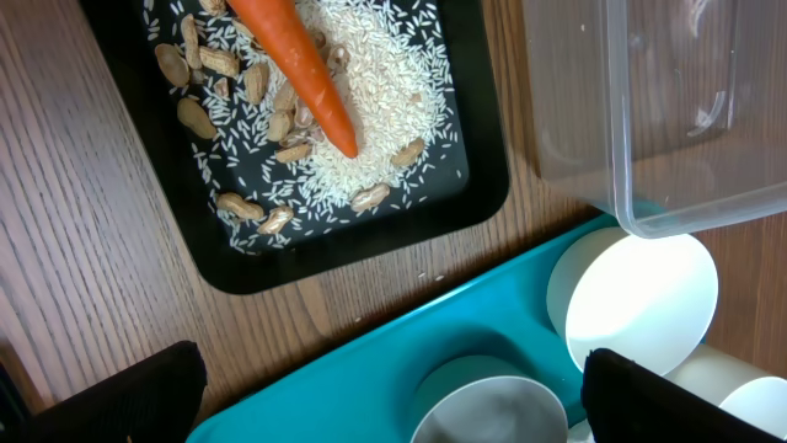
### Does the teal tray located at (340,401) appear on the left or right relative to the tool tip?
left

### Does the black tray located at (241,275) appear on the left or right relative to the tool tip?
left

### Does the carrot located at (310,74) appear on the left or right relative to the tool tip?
left

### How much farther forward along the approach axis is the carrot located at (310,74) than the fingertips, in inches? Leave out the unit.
6.0

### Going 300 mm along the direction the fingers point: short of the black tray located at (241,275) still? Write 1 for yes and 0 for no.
0

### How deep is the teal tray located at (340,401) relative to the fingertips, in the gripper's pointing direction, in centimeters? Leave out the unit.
14.0

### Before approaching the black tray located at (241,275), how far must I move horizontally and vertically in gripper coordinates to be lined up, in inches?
left: 3.6, down: 2.5

